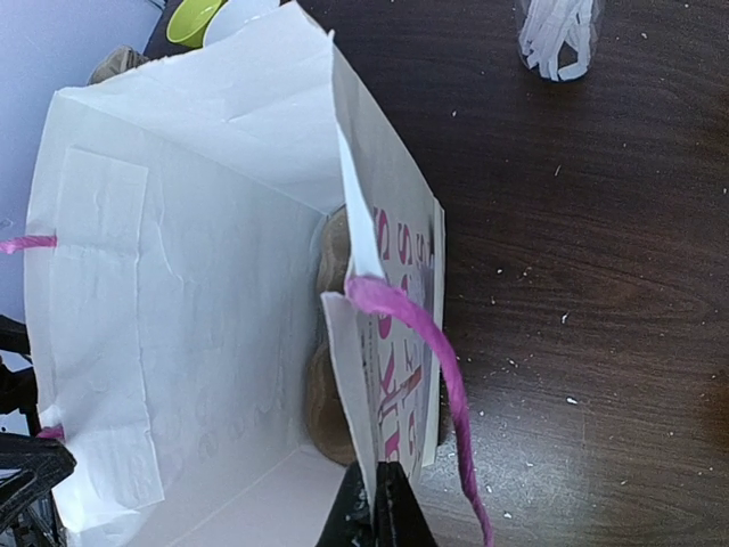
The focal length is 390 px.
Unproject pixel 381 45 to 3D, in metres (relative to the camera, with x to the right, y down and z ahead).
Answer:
(0.012, -0.245, 0.372)

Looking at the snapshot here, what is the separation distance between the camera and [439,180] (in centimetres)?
33.4

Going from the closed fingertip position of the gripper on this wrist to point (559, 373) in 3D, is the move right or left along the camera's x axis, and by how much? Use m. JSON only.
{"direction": "right", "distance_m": 0.152}

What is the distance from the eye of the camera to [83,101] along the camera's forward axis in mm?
114

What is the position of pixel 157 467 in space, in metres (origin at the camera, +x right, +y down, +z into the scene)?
(-0.102, 0.095, 0.151)

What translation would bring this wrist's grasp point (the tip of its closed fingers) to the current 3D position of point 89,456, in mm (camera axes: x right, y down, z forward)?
(-119, 23, 27)

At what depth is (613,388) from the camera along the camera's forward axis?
262mm

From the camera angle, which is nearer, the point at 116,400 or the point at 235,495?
the point at 116,400

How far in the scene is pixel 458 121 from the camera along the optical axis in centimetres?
33.3

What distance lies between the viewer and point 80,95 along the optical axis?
0.110 metres

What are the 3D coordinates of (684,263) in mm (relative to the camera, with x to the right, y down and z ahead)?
(262, -5, 248)

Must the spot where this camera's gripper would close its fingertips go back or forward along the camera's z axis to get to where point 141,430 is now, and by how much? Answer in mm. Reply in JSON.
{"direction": "forward", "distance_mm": 55}

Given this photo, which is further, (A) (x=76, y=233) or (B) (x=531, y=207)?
(B) (x=531, y=207)

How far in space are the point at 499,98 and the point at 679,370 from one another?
0.288 m

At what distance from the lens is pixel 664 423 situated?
0.240m

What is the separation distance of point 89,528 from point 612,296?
365mm

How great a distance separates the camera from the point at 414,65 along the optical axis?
0.355 meters

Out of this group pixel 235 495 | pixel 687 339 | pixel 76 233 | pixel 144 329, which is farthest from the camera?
pixel 687 339

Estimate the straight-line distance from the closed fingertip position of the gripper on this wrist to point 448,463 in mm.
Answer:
249

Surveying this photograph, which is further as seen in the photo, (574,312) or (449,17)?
(449,17)

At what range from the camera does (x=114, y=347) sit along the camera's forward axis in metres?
0.142

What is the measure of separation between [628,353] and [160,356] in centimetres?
32.6

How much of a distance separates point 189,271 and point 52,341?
0.081m

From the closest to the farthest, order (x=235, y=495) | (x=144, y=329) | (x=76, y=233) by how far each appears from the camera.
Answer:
(x=76, y=233) → (x=144, y=329) → (x=235, y=495)

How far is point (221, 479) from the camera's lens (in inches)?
7.56

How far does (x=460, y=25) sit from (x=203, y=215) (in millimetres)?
327

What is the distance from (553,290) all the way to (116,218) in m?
0.300
